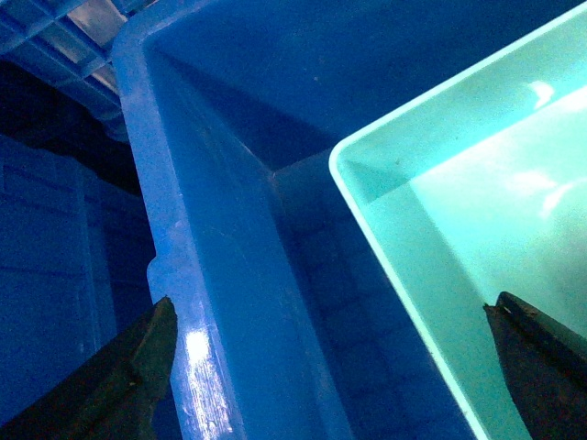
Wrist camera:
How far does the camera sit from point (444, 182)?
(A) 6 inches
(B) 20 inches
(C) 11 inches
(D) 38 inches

(C) 11 inches

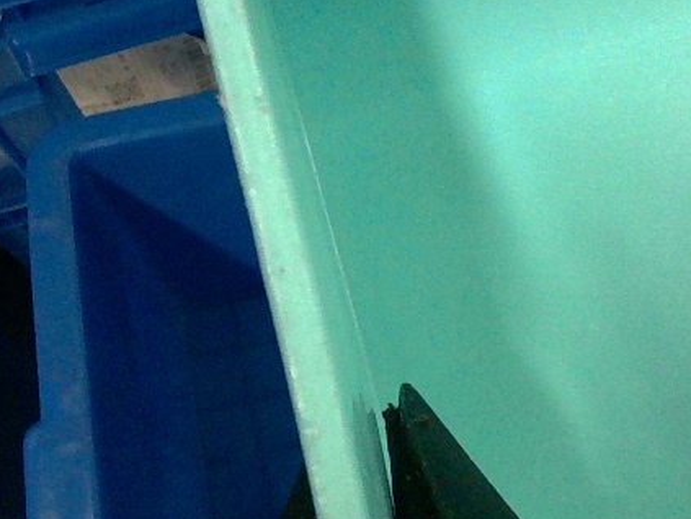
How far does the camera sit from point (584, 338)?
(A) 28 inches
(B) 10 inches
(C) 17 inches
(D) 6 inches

(D) 6 inches

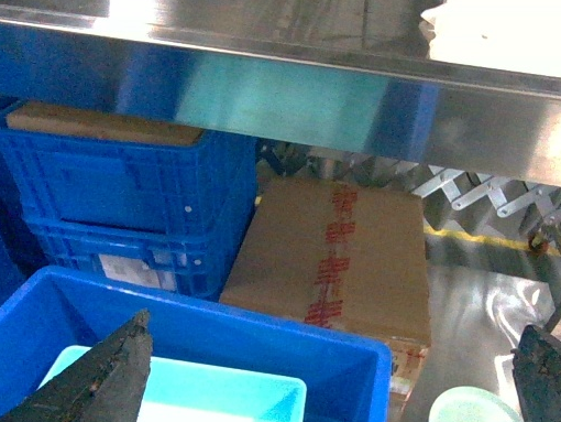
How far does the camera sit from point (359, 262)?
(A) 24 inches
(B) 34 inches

(B) 34 inches

